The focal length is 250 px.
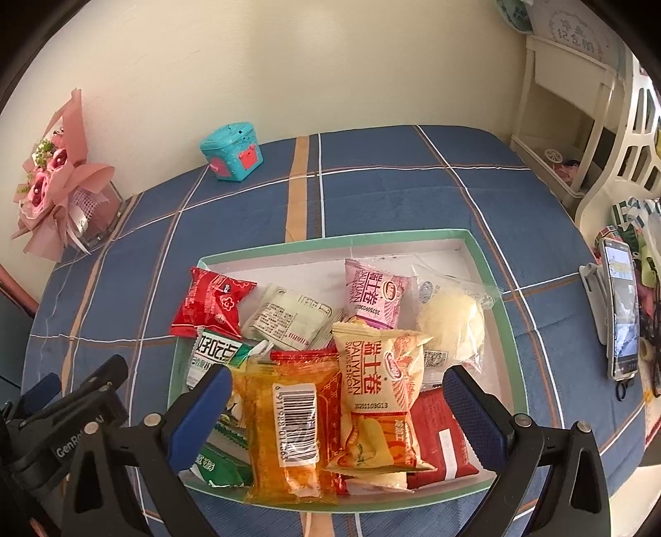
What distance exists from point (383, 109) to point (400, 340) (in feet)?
1.503

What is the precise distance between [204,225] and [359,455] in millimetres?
345

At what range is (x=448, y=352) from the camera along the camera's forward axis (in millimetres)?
159

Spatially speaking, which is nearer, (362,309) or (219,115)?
(362,309)

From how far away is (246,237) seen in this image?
29.8cm

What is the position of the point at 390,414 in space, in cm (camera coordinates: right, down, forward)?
(3.0, 6.6, 12.3)

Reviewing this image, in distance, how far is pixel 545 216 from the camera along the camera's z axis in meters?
0.265

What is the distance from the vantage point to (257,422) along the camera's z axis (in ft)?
0.407

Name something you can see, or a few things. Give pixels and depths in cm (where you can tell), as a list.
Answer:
- shallow green-rimmed tray (331, 246): 25.0 cm
- clear-wrapped bun (450, 320)
- stand (593, 303)

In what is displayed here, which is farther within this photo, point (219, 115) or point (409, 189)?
point (219, 115)

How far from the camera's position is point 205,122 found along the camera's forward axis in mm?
371

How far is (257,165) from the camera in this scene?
39.1 cm

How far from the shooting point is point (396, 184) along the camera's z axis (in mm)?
316

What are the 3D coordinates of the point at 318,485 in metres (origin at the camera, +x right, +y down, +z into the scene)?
(-0.010, 0.116, 0.118)

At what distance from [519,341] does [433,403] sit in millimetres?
115

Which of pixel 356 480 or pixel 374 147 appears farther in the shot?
pixel 374 147

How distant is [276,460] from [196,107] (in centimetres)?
55.4

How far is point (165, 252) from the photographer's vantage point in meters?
0.312
